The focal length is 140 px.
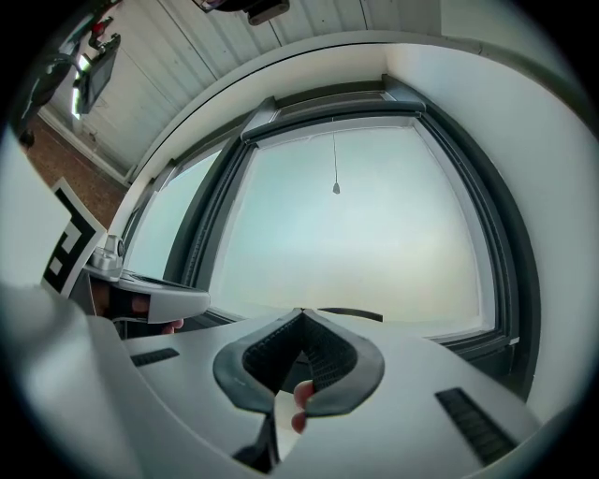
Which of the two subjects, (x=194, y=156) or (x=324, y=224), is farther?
(x=194, y=156)

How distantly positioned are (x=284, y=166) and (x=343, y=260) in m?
0.434

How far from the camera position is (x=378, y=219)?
0.330 metres

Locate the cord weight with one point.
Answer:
(336, 189)

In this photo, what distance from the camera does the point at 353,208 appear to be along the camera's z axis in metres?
0.363

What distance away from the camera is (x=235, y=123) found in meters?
1.038

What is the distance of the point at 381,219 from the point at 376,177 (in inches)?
5.93

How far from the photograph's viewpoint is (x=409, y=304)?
0.235m

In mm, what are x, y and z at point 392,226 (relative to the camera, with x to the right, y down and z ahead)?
(219, -32, 311)

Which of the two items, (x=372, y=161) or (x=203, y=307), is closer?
(x=203, y=307)

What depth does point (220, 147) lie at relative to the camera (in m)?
0.954

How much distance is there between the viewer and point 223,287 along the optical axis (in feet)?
1.279

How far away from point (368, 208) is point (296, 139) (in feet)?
1.657

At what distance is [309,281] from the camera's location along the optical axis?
1.055ft

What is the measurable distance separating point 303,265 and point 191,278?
0.350 metres

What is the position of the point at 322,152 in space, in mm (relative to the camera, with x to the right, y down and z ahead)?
(76, -345, 498)

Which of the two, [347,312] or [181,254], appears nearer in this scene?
[347,312]

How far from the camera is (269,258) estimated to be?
380 millimetres
